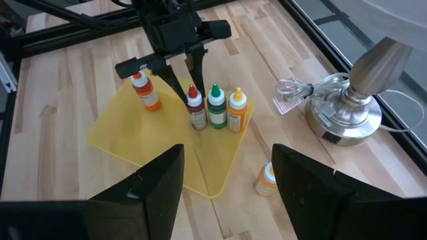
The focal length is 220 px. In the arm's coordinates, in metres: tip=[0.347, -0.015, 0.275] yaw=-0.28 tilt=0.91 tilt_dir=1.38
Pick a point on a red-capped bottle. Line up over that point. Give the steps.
Red-capped bottle: at (194, 106)
Going straight down, the gripper lands at: (239, 220)
Offset right in the image: about -0.063 m
Offset up in the image: about 0.165 m
Image right, in the arm's axes = (cos(yaw), sin(yaw)) = (cos(-0.28), sin(-0.28)) = (0.961, -0.276)
Image up, in the arm's axes = (-sin(yaw), cos(yaw)) = (0.276, 0.961)
Move = offset right * image right + offset up * image up = -0.063 * (0.961, -0.276) + 0.165 * (0.276, 0.961) = (-0.015, 0.176) m
Goal = tip + move = (0.347, -0.015) + (-0.015, 0.176) = (0.332, 0.161) m
Length of the move = sqrt((-0.015)^2 + 0.176^2) = 0.177 m
Lined up before the move (within 0.02 m)? 0.177 >= 0.02, so no
